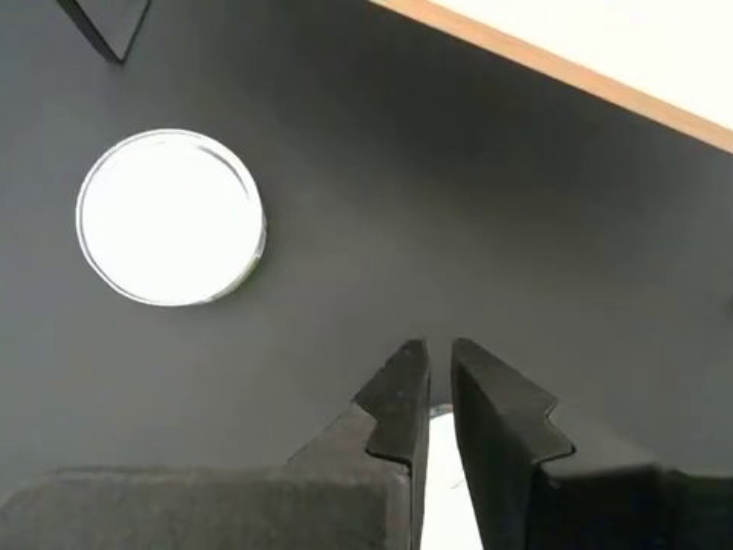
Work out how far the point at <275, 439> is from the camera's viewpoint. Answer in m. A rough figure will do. 0.27
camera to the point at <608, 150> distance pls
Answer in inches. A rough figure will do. 12
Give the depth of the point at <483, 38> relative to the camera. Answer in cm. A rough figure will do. 15
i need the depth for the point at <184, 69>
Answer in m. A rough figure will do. 0.28
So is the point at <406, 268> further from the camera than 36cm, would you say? No.
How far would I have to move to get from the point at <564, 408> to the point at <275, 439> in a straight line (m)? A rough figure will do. 0.23
